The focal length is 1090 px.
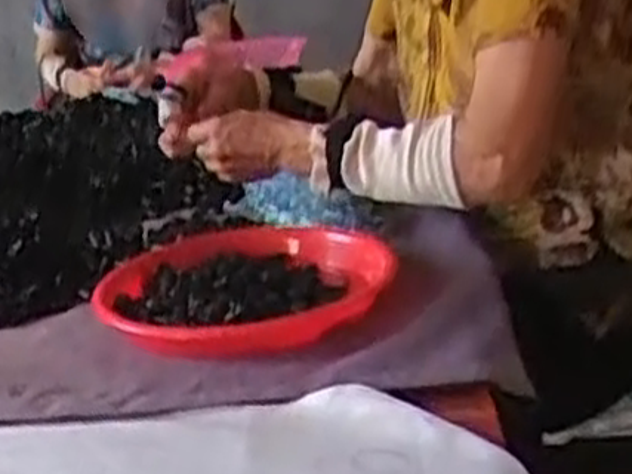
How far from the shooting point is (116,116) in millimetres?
1262

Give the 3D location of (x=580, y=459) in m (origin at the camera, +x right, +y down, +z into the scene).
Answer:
(0.212, 0.179, 0.895)

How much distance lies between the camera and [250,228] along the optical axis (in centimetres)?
88.6

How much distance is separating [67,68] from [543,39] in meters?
0.945

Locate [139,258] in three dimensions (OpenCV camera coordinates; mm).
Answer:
(-145, 18, 890)

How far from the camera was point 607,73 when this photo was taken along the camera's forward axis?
797 millimetres

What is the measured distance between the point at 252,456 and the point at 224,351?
0.419 ft

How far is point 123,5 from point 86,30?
14.9 cm

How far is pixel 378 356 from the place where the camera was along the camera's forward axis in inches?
28.91

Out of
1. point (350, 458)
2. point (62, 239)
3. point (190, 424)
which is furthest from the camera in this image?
point (62, 239)

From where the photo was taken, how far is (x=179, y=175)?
3.349 feet

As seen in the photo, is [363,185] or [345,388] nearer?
[345,388]

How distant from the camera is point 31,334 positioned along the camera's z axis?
2.761 ft

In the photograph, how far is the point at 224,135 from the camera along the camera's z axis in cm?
86.3

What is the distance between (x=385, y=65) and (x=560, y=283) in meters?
0.219

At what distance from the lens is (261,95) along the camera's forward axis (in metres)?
0.977

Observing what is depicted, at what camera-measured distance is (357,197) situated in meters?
0.857

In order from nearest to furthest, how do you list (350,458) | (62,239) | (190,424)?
(350,458) < (190,424) < (62,239)

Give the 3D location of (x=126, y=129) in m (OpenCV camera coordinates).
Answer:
(-0.212, -0.121, 1.217)

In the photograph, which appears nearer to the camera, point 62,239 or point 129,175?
point 62,239

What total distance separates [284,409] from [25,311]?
0.308m

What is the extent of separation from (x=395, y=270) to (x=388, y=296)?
0.020 metres

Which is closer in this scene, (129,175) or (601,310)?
(601,310)
